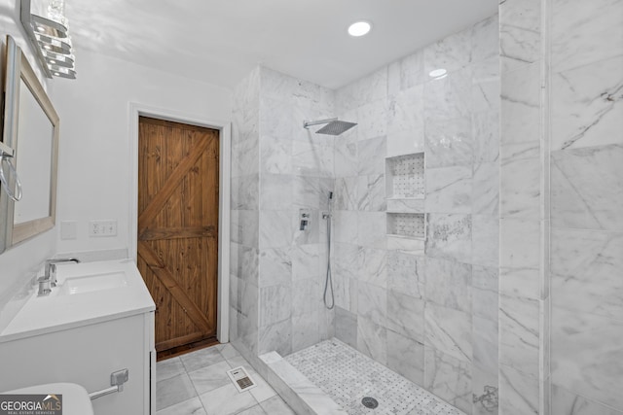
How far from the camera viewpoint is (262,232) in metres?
2.29

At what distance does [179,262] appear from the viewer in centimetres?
255

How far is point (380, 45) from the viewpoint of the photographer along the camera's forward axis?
2.02m

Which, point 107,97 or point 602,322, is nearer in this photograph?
point 602,322

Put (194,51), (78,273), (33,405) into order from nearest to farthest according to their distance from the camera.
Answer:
(33,405)
(78,273)
(194,51)

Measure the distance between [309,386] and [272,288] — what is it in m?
0.75

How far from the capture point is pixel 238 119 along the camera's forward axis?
2611mm

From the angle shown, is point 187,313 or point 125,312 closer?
point 125,312

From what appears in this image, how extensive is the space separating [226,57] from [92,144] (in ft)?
3.84

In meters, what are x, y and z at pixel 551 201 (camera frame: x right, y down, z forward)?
(0.94, -0.02, 1.13)

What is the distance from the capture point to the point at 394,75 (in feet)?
7.32

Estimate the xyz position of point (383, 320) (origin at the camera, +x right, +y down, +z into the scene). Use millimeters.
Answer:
(572, 903, 2293)

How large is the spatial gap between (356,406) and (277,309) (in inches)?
35.3

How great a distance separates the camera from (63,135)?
1.99m

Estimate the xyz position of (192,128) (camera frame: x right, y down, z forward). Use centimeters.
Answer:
(-108, -72, 260)

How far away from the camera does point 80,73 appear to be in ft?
6.73

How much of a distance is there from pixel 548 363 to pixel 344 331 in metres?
1.76

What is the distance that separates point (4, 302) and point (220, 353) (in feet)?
6.26

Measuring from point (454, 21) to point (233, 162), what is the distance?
200 centimetres

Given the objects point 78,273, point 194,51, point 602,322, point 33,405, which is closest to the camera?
point 33,405

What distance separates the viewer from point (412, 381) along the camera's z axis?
6.83 feet

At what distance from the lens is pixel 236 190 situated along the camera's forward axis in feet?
8.66

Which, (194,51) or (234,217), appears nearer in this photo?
(194,51)
